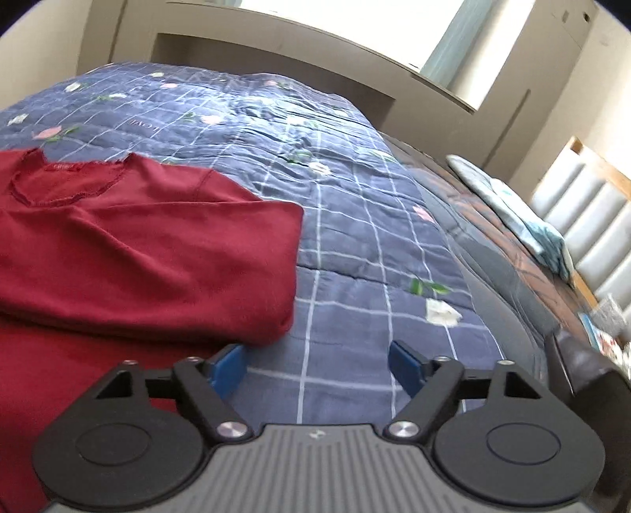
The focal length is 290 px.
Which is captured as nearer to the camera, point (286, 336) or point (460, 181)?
point (286, 336)

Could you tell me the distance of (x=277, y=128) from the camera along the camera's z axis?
0.51m

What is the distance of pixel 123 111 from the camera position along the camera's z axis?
0.38 metres

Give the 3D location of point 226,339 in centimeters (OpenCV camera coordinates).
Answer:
(-5.1, 3.5, 15.2)

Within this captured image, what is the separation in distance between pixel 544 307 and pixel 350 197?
51.7cm

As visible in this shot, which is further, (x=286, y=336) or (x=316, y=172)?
(x=316, y=172)

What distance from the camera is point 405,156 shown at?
90.1cm

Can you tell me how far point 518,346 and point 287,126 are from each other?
570 mm

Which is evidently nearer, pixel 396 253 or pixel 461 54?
pixel 396 253

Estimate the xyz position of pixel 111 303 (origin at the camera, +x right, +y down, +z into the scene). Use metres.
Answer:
(-0.119, 0.016, 0.136)

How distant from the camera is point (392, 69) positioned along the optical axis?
1221 mm

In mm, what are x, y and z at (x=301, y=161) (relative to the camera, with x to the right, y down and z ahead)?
(-27, -169, 414)

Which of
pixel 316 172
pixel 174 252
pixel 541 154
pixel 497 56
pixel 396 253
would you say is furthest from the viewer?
pixel 541 154

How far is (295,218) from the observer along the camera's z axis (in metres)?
0.26

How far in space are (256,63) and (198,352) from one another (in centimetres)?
186.5

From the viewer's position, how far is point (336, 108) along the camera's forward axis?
0.81 meters

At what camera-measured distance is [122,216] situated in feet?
0.64

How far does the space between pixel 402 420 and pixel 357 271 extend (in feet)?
0.70

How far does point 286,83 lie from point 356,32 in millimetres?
1457

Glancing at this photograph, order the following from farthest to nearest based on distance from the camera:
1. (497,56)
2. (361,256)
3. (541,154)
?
(541,154) > (497,56) > (361,256)

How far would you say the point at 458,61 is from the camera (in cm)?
145.6

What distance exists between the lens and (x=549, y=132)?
1304mm

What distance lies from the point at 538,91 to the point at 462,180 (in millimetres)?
1161
